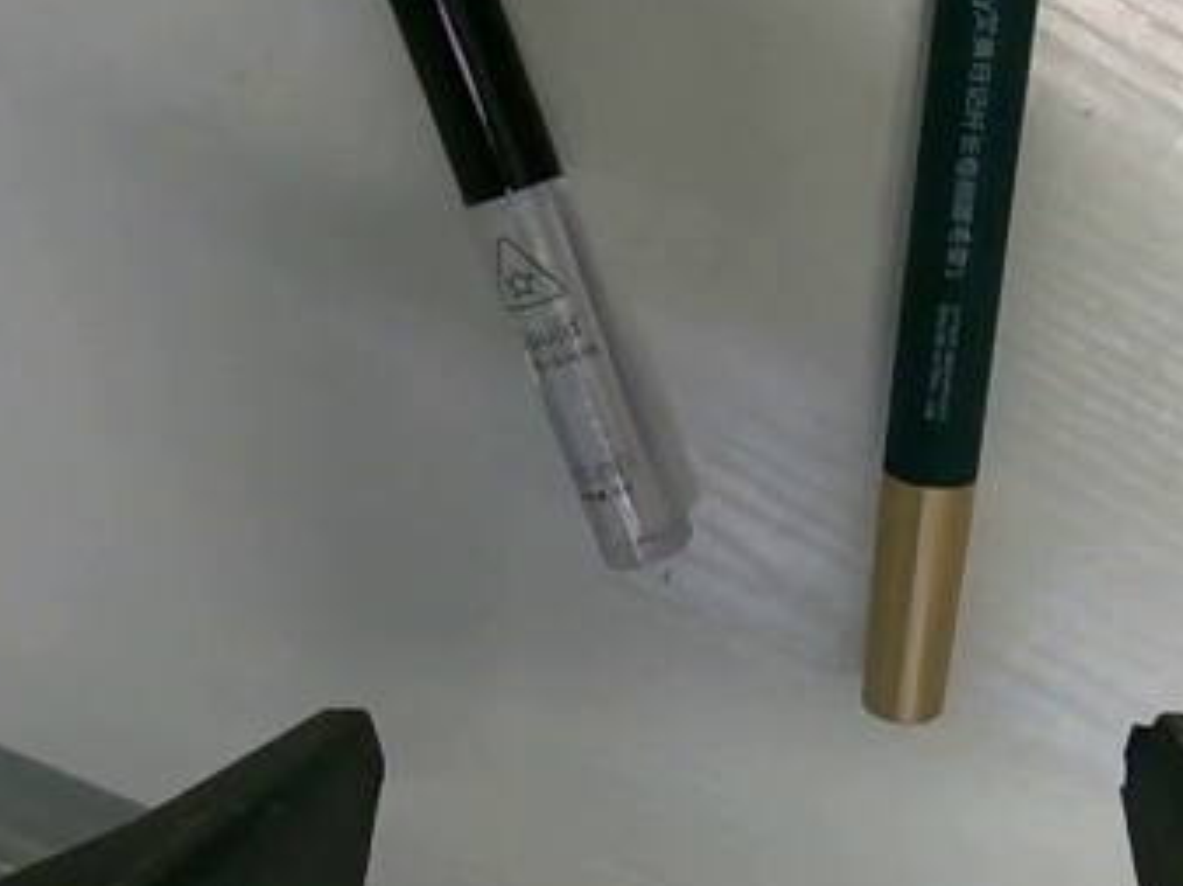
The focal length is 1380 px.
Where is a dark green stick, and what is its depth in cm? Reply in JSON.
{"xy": [953, 236], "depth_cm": 18.1}
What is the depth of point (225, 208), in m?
0.194
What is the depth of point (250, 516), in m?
0.214
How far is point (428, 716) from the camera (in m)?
0.227
